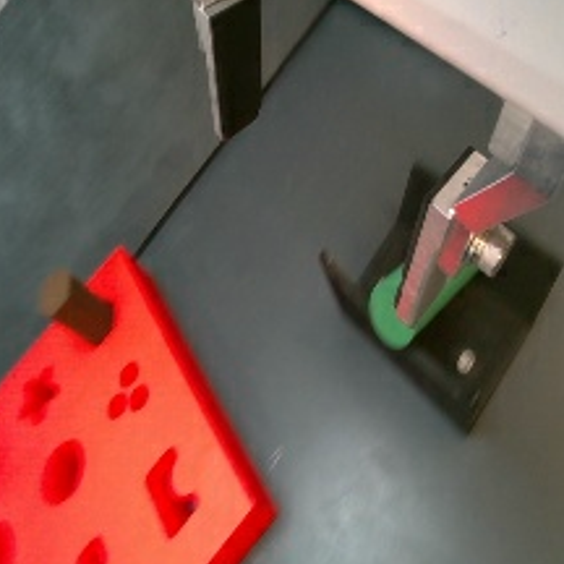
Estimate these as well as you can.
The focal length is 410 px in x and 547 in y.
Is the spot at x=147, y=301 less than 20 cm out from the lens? No
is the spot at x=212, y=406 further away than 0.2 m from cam Yes
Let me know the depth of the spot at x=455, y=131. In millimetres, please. Around 366 mm
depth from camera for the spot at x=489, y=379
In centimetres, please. Around 28.3 cm
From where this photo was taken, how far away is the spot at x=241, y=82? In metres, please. Around 0.158 m
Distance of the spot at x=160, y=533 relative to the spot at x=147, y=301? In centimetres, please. Around 14.4 cm
